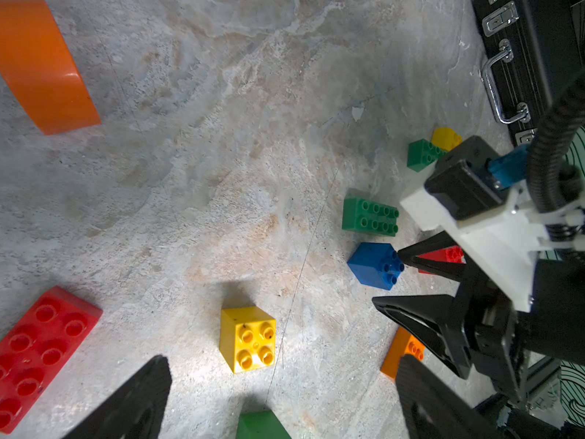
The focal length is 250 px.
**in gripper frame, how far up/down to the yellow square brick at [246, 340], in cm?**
down: 6

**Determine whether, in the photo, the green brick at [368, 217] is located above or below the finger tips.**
above

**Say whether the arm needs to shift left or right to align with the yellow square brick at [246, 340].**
left

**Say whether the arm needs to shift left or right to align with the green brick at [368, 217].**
right

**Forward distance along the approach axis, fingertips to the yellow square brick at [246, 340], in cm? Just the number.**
6

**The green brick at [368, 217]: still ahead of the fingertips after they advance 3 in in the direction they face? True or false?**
true

